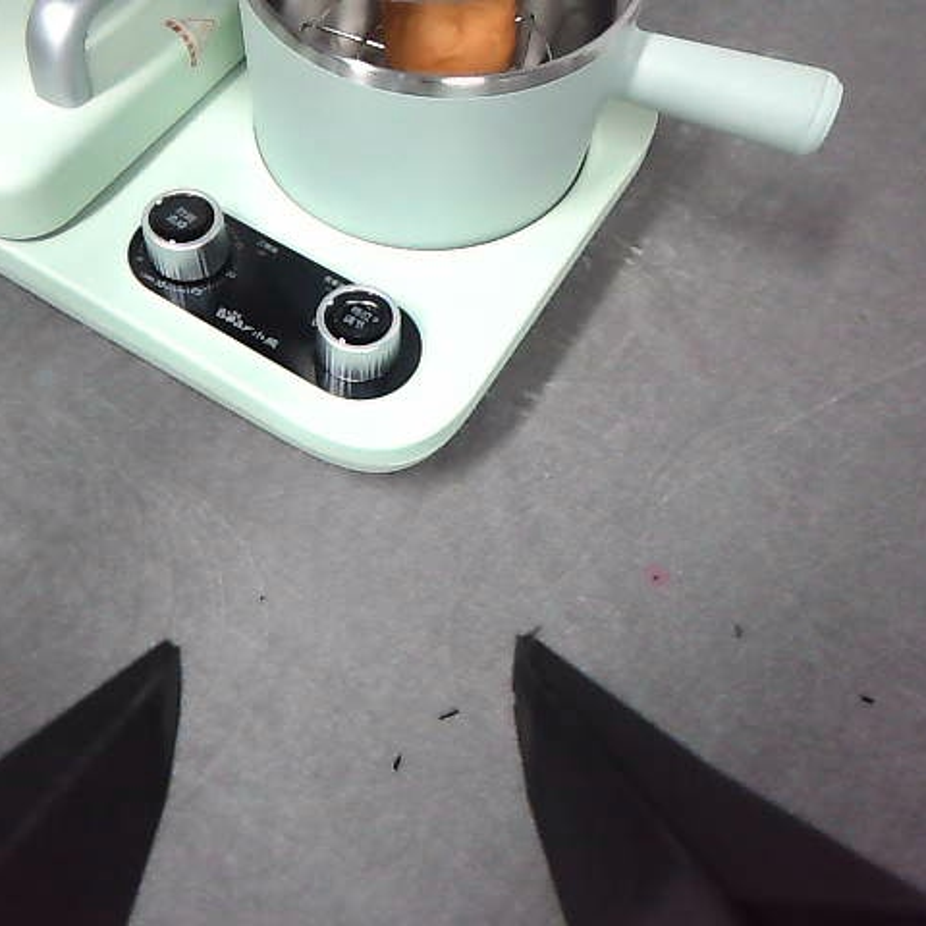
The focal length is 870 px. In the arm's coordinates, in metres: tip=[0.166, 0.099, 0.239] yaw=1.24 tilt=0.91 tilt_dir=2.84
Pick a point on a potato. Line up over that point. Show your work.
Potato: pixel (446, 33)
Going straight down, the gripper lands at: (364, 861)
Gap right in the picture ~ 0.034 m
Gap up in the picture ~ 0.267 m
Picture right, in the arm's axes = (cos(yaw), sin(yaw)) = (cos(1.24), sin(1.24)) = (0.325, 0.946)
Picture up, in the arm's axes = (-sin(yaw), cos(yaw)) = (-0.946, 0.325)
Move = gap right * picture right + gap up * picture up = 0.034 * (0.325, 0.946) + 0.267 * (-0.946, 0.325) = (-0.242, 0.119) m
Goal = tip + move = (0.166, 0.099) + (-0.242, 0.119) = (-0.076, 0.218) m
Length of the move = sqrt((-0.242)**2 + 0.119**2) = 0.270 m
Lined up before the move (within 0.02 m)? 0.270 >= 0.02, so no
